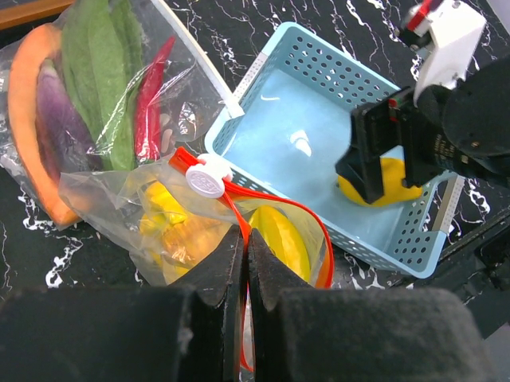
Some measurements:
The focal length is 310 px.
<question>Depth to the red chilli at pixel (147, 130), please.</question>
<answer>14.1 in</answer>
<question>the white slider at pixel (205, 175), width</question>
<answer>0.5 in</answer>
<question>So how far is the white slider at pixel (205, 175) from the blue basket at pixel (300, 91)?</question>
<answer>15.3 in</answer>
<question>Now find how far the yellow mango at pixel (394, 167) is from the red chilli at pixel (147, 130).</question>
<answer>12.2 in</answer>
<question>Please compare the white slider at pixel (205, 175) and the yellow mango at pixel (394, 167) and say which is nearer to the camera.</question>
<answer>the white slider</answer>
